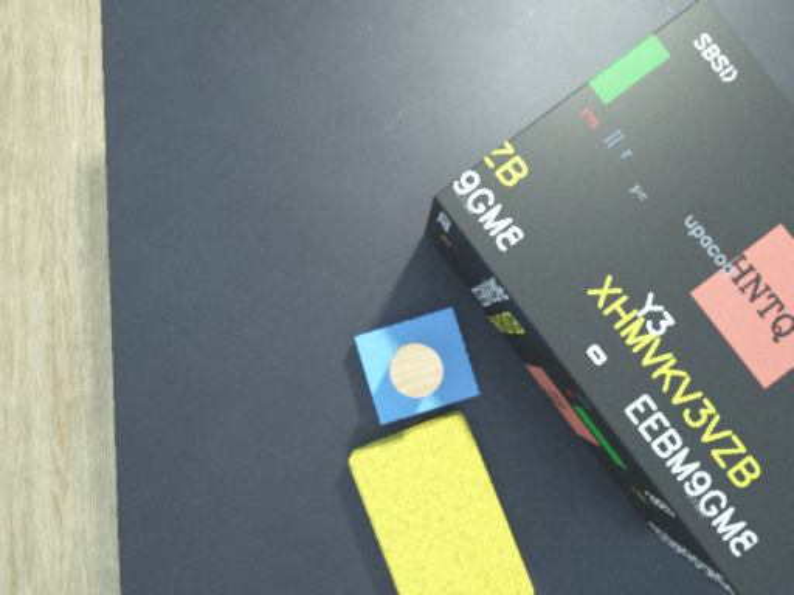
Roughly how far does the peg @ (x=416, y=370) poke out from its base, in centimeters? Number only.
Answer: 5.0
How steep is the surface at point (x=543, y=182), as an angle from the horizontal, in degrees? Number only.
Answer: 0
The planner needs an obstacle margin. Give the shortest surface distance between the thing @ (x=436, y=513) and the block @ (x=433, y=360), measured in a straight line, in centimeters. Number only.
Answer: 0.7
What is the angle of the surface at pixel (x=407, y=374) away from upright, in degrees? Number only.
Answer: 90
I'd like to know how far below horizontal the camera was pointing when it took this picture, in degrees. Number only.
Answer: 87
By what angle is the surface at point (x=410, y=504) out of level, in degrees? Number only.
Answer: 0
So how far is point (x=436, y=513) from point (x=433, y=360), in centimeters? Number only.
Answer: 10.2
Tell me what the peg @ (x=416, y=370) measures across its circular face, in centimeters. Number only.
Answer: 2.8
